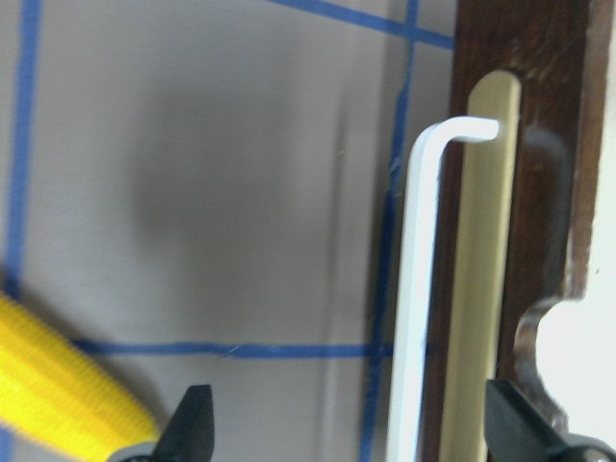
Along the viewing direction, how far away is the white handle at pixel (419,288)? Answer: 7.2 inches
Which is more close to camera, the spot at pixel (191,74) or the spot at pixel (528,246)? Answer: the spot at pixel (528,246)
between the spot at pixel (120,175) and the spot at pixel (485,420) which is further from camera Answer: the spot at pixel (120,175)
Which is further off, the spot at pixel (552,192) or the spot at pixel (385,33)? Answer: the spot at pixel (385,33)
Please report the distance between the lens and the spot at pixel (192,108). Answer: 11.5 inches
